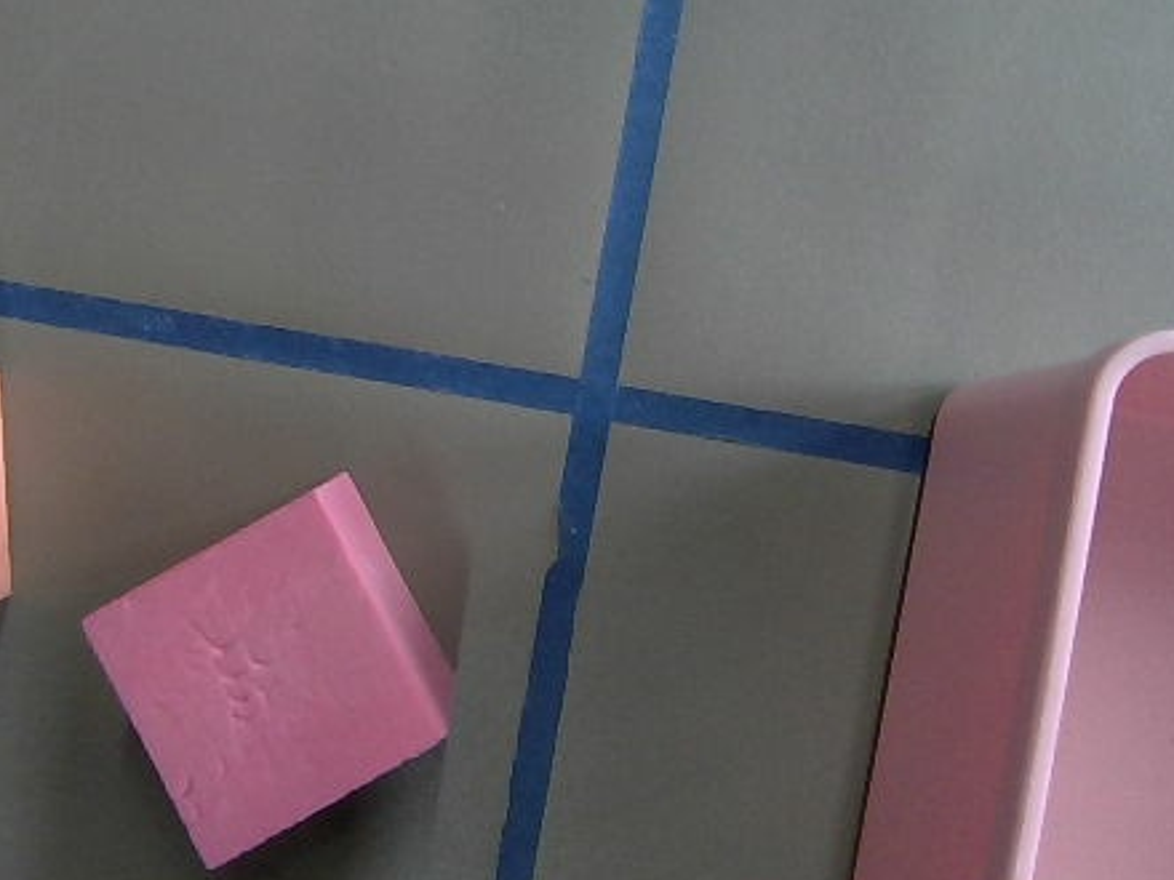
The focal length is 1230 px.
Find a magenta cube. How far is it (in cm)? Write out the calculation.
Pixel: (276, 670)
Opposite edges: (211, 548), (345, 794)
Size in pixels = √((345 − 211)² + (794 − 548)²) = 280 px
Actual size ≈ 6.1 cm
Distance = focal length × actual size / size in pixels = 1230 × 6.1 / 280 = 26.8 cm
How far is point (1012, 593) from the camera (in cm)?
24.7
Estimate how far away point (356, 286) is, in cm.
33.2
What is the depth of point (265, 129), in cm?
33.5
